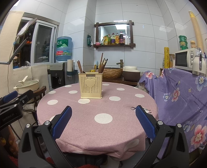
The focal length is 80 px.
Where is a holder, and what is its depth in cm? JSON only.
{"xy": [91, 85], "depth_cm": 45.6}
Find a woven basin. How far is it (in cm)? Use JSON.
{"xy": [112, 73], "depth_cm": 105.2}
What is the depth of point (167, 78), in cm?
85.7
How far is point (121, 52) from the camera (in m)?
1.339
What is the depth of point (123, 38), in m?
1.167
